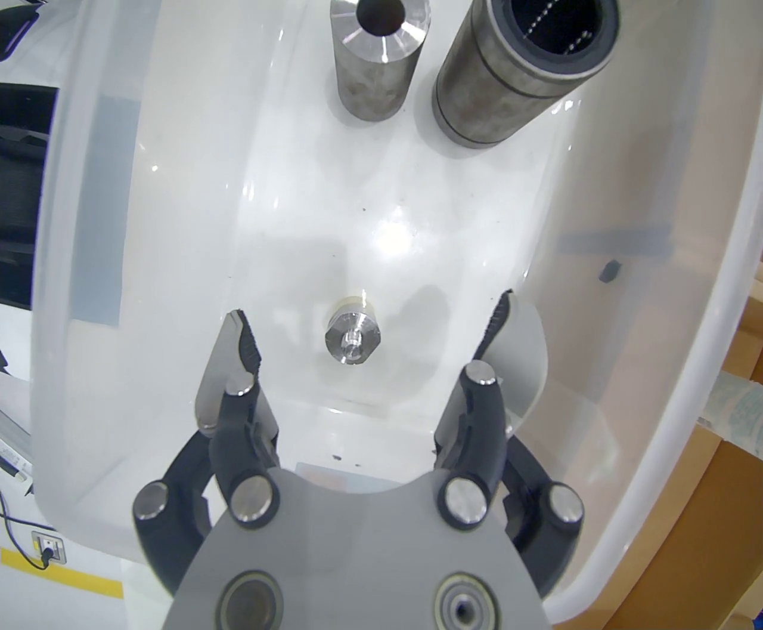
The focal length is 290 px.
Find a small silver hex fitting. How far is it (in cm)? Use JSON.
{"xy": [352, 339], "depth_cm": 12.5}
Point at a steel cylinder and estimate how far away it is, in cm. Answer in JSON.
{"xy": [380, 53], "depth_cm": 10.3}
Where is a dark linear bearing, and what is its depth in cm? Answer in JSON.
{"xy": [520, 64], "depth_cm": 8.7}
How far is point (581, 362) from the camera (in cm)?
12.4
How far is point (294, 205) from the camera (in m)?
0.160
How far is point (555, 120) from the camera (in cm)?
15.6
